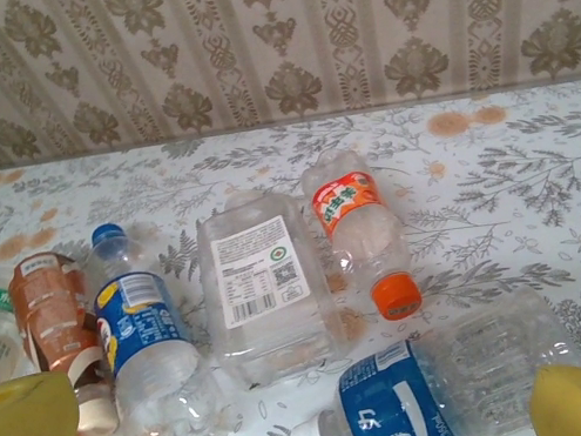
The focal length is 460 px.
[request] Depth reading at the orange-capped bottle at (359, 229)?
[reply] about 323 mm
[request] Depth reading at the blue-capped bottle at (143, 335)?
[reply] about 308 mm
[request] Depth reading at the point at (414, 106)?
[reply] about 493 mm
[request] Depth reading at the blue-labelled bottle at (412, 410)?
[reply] about 226 mm
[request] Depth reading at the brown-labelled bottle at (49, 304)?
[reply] about 358 mm
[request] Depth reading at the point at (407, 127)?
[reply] about 471 mm
